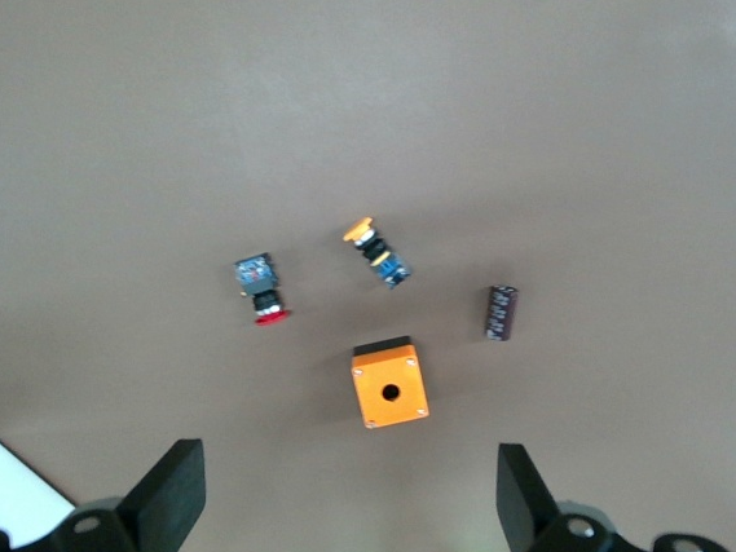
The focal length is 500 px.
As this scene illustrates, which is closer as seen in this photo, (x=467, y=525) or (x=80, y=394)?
(x=80, y=394)

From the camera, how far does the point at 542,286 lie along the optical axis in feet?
1.960

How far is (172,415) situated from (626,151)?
0.630m

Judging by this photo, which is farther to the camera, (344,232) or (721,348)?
(721,348)

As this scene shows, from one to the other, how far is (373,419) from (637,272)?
14.34 inches

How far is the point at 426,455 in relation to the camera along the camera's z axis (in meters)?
0.652

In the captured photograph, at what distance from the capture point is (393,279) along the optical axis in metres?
0.562

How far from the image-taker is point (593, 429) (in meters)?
0.647

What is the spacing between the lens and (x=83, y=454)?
642 millimetres

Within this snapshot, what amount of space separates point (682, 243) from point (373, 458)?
46.9 cm

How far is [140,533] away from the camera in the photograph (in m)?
0.116

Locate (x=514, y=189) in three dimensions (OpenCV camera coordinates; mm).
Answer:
(168, -100, 568)

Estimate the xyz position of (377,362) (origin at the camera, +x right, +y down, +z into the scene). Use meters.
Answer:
(0.011, 0.096, 0.554)

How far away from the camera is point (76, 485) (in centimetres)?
65.3

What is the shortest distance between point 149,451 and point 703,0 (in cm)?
83.4

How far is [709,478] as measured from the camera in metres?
0.669

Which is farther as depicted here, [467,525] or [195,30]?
[467,525]

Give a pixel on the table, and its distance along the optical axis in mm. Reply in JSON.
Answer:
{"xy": [347, 498], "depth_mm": 666}
